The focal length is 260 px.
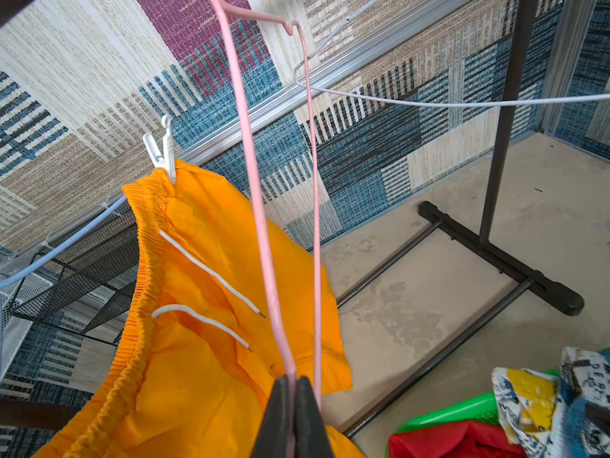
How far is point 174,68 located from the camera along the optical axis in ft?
1.236

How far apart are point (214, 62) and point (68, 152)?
28.1 cm

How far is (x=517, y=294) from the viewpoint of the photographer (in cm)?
45.1

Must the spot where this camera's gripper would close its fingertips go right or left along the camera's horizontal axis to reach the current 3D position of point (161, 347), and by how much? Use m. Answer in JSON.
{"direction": "left", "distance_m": 0.114}

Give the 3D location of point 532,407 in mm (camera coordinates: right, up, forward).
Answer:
(260, -191, 309)

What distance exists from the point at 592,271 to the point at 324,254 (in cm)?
46.9

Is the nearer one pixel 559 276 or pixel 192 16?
pixel 192 16

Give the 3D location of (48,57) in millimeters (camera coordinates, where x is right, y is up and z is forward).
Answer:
(-341, 214, 320)

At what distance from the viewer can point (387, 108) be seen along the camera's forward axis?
553 mm

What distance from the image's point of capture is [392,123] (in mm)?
582

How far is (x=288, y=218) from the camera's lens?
2.211 feet

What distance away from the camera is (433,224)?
57.2 cm

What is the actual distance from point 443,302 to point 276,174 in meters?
0.415

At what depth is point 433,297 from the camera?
0.505 metres

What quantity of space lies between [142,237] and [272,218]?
0.444m

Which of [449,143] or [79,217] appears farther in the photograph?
[449,143]

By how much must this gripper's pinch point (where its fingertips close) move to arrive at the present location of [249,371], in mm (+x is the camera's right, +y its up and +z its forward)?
(-68, -124, 235)

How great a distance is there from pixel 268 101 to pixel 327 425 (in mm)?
548

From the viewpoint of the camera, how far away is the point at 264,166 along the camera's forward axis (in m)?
0.551

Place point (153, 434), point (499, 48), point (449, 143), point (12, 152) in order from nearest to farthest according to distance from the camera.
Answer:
point (153, 434) → point (12, 152) → point (499, 48) → point (449, 143)

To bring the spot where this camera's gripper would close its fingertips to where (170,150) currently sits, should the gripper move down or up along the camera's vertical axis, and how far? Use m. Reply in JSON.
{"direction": "up", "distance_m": 0.133}

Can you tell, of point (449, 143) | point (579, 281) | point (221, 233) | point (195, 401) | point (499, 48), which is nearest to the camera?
point (195, 401)

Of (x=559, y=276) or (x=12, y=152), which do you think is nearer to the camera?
(x=12, y=152)

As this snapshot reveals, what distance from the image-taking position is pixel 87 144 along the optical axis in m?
0.406

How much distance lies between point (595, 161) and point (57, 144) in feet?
3.206

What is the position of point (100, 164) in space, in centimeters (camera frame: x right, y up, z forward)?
(-36.2, 10.7, 43.5)

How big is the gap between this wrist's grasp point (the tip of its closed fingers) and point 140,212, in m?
0.203
